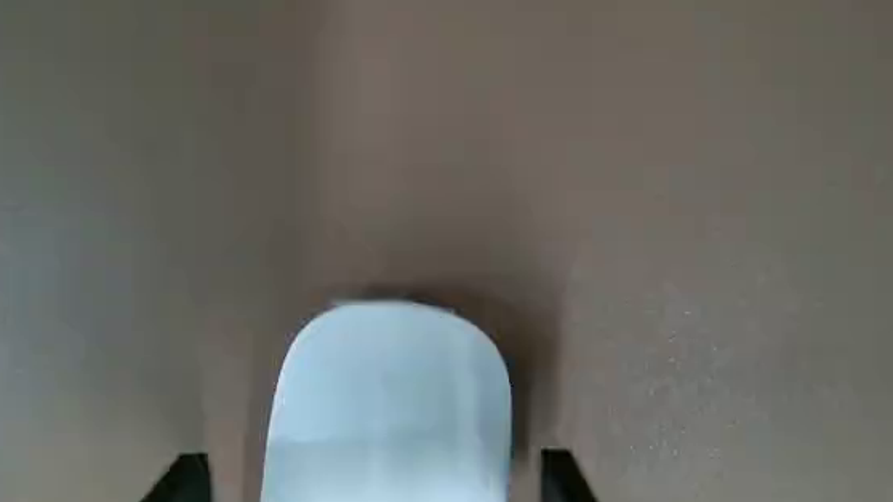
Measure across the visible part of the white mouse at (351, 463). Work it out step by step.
Real size ≈ 5.7 cm
Opposite edges: (266, 459), (507, 473)
Apparent size = √((507 − 266)² + (473 − 459)²) = 241 px
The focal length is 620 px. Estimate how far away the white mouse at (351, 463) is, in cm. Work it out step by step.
Distance from the camera = focal length × real size ÷ apparent size = 620 × 5.7 ÷ 241 = 14.7 cm
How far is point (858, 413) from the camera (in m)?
0.160
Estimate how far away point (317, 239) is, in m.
0.160
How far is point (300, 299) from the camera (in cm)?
16.2
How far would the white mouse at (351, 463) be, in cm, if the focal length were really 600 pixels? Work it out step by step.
Distance from the camera = focal length × real size ÷ apparent size = 600 × 5.7 ÷ 241 = 14.2 cm
